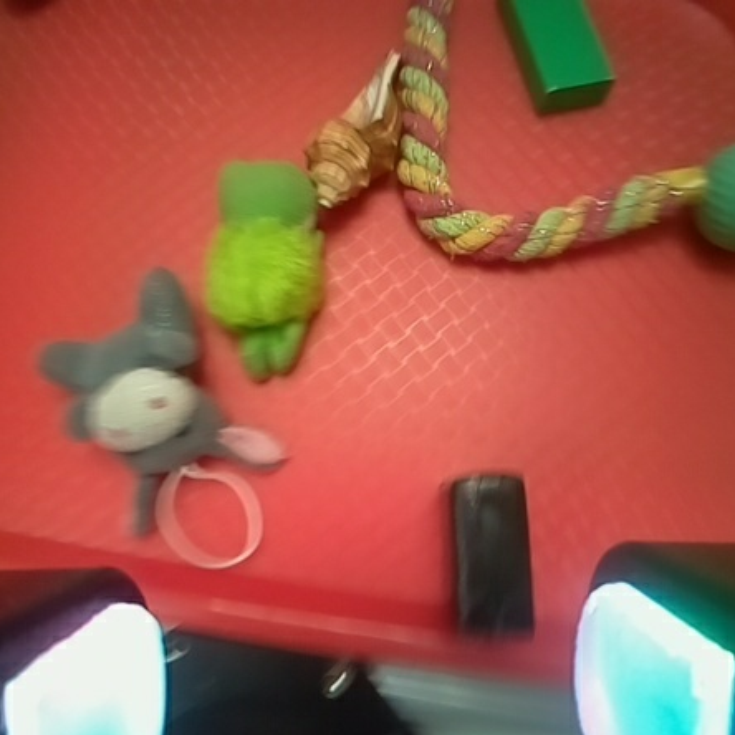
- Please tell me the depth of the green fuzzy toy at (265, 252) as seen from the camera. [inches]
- 7.1 inches
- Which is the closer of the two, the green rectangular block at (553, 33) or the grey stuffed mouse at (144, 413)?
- The grey stuffed mouse
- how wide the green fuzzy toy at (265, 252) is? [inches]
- 1.5 inches
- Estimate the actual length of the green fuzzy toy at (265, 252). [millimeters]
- 75 millimeters
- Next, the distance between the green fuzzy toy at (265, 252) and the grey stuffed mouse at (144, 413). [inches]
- 2.6 inches
